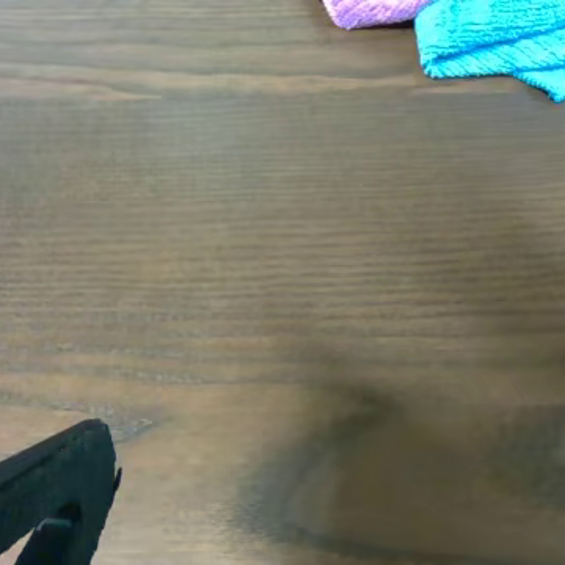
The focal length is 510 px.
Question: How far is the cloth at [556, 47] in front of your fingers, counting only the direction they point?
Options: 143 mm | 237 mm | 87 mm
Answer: 237 mm

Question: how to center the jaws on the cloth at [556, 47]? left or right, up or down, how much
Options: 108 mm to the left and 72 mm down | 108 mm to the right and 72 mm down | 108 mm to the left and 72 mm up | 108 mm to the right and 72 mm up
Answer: 108 mm to the right and 72 mm up

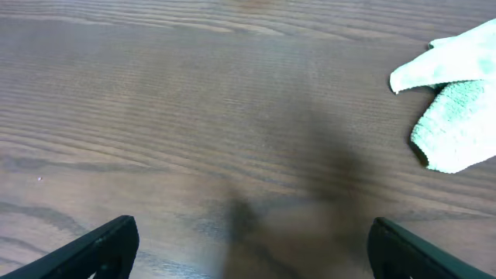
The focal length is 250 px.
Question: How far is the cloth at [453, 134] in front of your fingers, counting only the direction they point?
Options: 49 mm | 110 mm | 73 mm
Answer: 110 mm

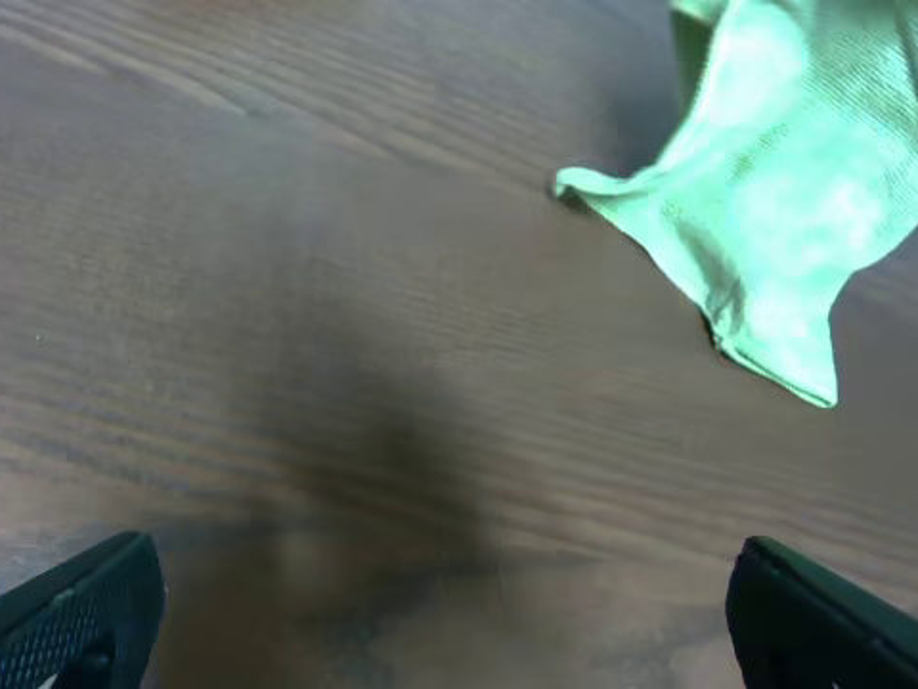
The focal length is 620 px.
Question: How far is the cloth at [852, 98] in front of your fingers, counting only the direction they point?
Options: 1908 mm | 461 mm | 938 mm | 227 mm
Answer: 227 mm

